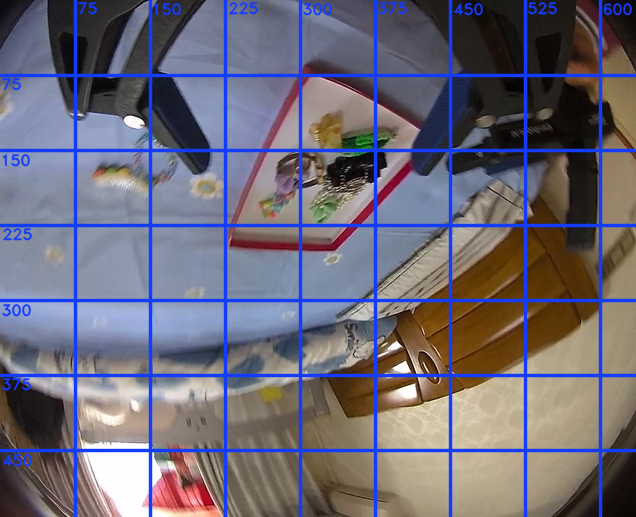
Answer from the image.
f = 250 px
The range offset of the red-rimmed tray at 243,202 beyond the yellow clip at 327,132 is two inches.
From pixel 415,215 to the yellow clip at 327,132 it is thirteen inches.
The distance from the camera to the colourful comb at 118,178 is nine inches.
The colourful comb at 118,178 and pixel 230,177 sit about six inches from each other.
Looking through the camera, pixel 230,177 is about eleven inches away.
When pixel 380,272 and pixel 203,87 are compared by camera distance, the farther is pixel 380,272.
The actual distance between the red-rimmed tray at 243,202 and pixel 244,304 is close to fifteen inches.
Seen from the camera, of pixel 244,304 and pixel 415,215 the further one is pixel 244,304.
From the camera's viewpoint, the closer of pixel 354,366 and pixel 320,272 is pixel 320,272.
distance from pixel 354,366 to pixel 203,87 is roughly sixty-four inches
